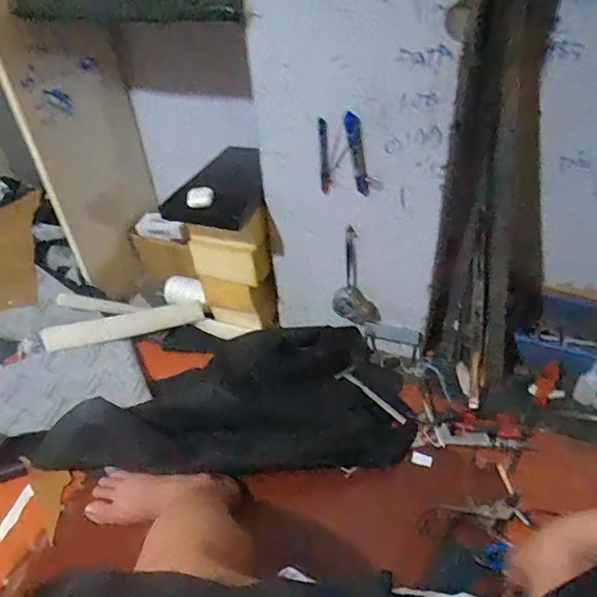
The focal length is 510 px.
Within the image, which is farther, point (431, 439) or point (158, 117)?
point (158, 117)

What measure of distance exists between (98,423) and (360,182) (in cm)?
61.6

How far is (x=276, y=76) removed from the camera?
2.602 feet

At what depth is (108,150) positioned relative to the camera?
4.086ft

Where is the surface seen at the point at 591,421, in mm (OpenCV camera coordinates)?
(519, 218, 903)

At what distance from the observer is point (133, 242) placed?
1280 millimetres

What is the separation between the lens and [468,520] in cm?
76.9

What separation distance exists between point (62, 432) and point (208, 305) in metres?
0.400

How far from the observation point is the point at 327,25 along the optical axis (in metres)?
0.766

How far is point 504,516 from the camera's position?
0.775 m

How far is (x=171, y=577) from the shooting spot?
0.394m

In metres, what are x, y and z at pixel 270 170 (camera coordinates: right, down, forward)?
(-0.051, -0.233, 0.927)

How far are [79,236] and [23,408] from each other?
0.389 meters

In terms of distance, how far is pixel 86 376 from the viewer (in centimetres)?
102.8

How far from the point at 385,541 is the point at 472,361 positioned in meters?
0.412

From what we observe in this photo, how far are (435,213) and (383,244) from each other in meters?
0.111

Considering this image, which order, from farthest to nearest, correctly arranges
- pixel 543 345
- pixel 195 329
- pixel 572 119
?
pixel 195 329
pixel 543 345
pixel 572 119

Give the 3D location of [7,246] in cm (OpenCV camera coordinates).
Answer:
(-67.5, -12.0, 118.2)

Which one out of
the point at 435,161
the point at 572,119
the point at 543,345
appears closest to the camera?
the point at 435,161

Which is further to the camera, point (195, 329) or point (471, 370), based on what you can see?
point (195, 329)

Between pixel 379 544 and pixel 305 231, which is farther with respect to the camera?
pixel 305 231

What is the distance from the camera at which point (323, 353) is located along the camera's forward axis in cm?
104.5

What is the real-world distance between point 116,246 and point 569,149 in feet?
3.261
